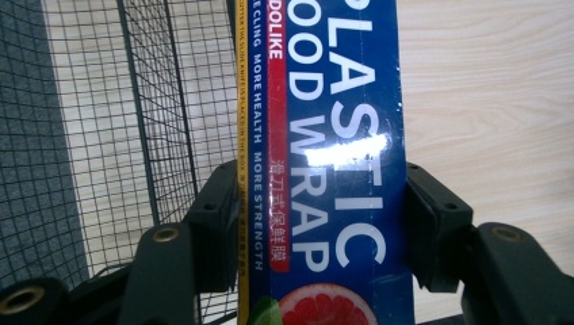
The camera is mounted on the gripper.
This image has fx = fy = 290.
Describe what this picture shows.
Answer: A robot gripper's black jaws hold a blue box of plastic food wrap above a light wood-grain surface, with a dark wire mesh basket to the left.
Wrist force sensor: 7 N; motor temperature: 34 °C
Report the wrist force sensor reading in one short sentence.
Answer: The wrist force sensor reads 7 N.
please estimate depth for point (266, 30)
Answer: 8.2 cm
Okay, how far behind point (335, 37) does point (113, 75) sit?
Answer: 23.3 cm
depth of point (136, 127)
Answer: 32.3 cm
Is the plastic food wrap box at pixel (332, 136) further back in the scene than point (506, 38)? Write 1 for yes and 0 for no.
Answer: 0
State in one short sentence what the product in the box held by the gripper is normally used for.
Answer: It is used to cover or wrap food to keep it fresh.
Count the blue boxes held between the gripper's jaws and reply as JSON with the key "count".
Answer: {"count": 1}
